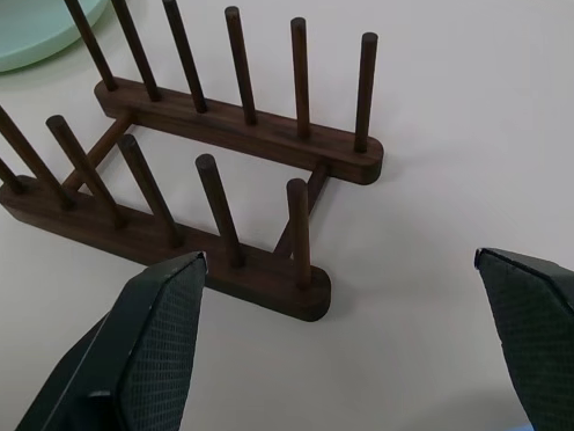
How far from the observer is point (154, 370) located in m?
0.071

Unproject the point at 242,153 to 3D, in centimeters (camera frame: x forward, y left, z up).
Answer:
(28.2, 2.7, 3.8)

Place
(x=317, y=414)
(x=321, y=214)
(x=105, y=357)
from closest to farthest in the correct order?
1. (x=105, y=357)
2. (x=317, y=414)
3. (x=321, y=214)

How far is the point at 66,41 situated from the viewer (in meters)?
0.351

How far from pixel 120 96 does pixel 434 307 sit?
23.4cm

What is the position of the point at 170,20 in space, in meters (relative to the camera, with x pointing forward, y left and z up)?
(0.243, 0.061, 0.103)

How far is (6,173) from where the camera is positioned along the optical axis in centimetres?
25.1

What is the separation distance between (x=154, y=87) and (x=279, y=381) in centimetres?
19.7

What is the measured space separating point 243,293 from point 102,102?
175 millimetres

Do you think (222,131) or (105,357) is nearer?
(105,357)

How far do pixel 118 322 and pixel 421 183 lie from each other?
0.212 metres

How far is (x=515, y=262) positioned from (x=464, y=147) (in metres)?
0.192

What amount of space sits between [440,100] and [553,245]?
116 millimetres

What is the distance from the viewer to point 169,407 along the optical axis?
7.7 centimetres

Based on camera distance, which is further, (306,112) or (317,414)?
(306,112)

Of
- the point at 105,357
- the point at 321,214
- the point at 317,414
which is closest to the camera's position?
the point at 105,357

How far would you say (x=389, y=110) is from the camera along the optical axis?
0.289m

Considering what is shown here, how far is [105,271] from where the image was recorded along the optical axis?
238 millimetres

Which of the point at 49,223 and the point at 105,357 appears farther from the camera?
the point at 49,223

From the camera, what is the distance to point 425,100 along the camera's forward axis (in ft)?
0.957

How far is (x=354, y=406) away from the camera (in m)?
0.187

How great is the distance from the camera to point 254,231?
0.812ft

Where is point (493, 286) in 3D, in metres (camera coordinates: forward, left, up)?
(0.099, -0.046, -0.016)
